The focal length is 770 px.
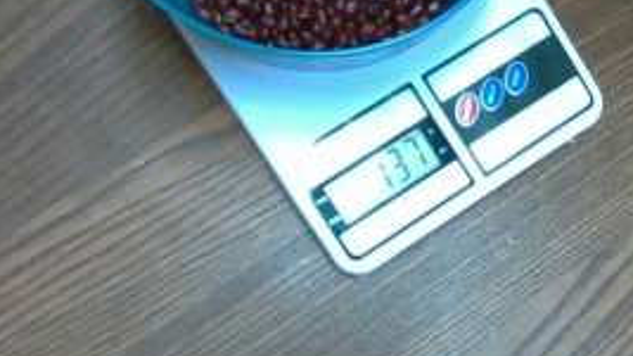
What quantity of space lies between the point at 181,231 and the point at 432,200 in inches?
4.58

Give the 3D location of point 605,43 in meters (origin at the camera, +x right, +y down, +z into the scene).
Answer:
(0.149, -0.070, 0.384)

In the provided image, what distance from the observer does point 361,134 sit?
36.1 cm

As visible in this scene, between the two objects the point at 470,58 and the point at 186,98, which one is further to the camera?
the point at 186,98

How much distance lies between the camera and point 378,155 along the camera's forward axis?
1.180 ft

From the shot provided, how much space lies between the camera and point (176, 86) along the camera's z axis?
0.390m

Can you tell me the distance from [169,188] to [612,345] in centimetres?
22.4

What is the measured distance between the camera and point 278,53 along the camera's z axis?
0.282 metres

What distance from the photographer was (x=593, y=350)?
353mm

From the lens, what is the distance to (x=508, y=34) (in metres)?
0.366

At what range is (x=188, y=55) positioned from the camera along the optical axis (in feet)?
1.289

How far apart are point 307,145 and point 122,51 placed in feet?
0.332

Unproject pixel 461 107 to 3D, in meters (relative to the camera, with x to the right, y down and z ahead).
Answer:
(0.068, -0.033, 0.362)

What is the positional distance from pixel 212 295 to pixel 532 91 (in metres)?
0.178

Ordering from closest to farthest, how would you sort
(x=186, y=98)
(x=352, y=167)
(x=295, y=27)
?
(x=295, y=27) → (x=352, y=167) → (x=186, y=98)

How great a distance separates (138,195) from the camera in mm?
380

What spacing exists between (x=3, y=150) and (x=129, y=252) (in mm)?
73

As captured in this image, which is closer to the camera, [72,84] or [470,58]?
[470,58]

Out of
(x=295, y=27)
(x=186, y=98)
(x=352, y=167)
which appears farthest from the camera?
(x=186, y=98)

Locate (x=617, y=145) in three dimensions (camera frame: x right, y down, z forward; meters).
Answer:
(0.152, -0.017, 0.373)

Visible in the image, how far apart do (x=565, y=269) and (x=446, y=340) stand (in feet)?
0.224

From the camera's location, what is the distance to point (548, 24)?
36.7 cm

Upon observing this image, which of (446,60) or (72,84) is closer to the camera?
(446,60)
